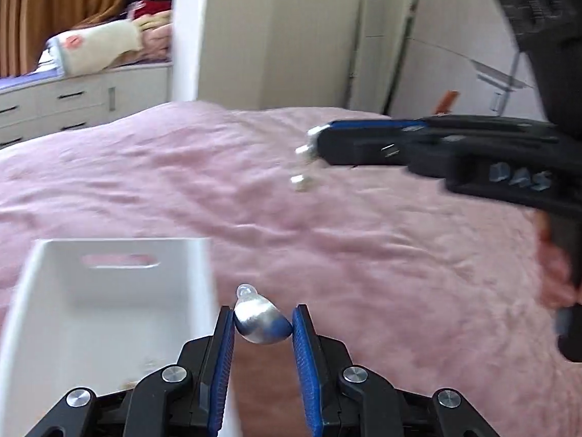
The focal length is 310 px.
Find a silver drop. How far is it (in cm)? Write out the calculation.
Position in the image: (259, 324)
Edge pixels: (240, 334), (272, 303)
Apparent span = √((272 - 240)² + (334 - 303)²) = 45 px
Real span ≈ 1.7 cm
Depth = focal length × real span / apparent span = 310 × 1.7 / 45 = 11.7 cm
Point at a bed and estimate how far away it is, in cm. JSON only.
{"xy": [153, 192], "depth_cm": 51.3}
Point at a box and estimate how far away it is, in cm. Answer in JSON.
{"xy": [15, 330], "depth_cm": 18.9}
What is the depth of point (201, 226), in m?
0.47
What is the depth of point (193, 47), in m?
1.24
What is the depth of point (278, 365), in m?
0.32
